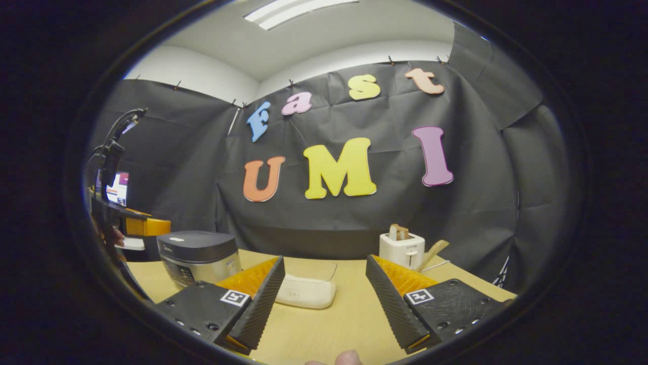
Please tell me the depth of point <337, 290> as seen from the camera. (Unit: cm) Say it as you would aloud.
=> Forty-seven centimetres.
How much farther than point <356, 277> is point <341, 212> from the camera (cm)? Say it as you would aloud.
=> Twenty-three centimetres.
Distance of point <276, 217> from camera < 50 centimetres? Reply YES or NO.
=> NO.
